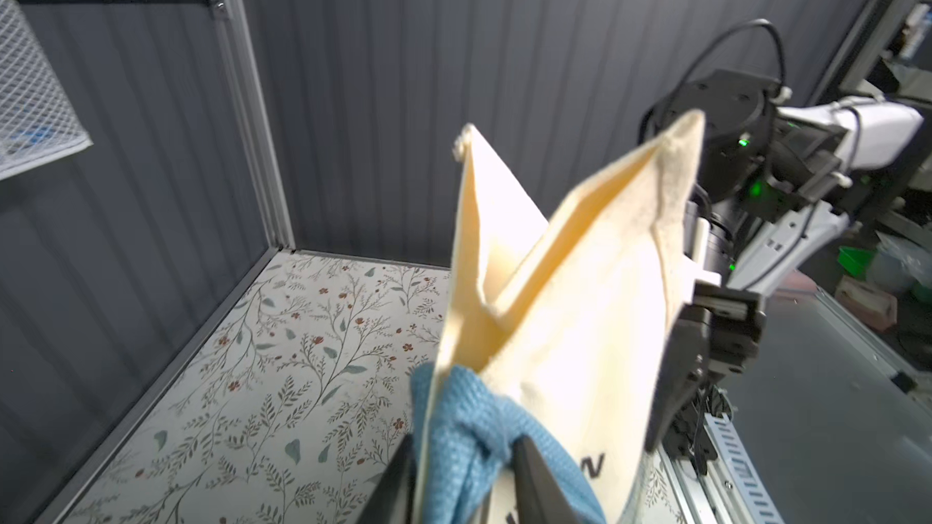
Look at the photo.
- sideways and up-down gripper shift to the cream fabric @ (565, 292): right by 30 mm, up by 32 mm
- fingertip plane to the cream fabric: 25 mm
